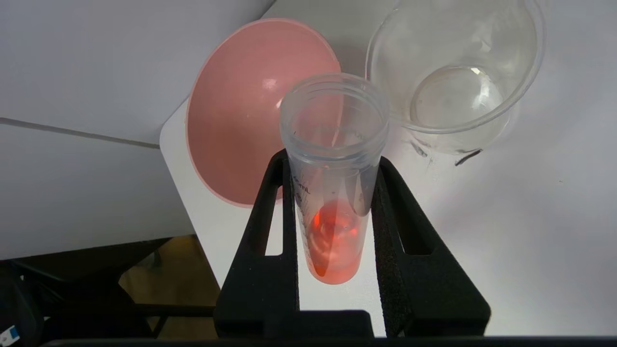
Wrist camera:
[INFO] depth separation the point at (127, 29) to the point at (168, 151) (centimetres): 12.1
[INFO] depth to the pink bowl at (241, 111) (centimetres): 30.4
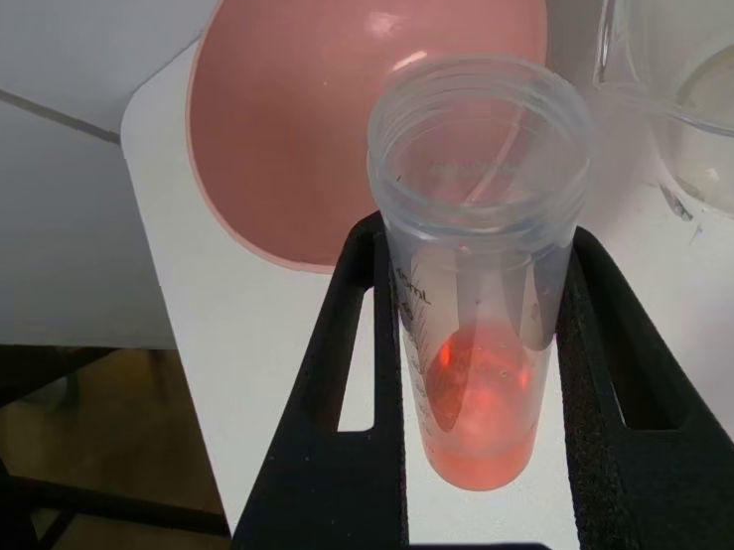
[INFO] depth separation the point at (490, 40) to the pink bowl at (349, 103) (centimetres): 4.3
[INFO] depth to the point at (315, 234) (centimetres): 26.9
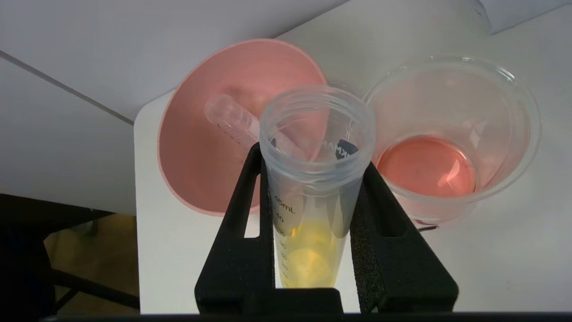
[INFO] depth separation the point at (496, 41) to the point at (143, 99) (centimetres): 12.3
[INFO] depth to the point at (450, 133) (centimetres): 21.9
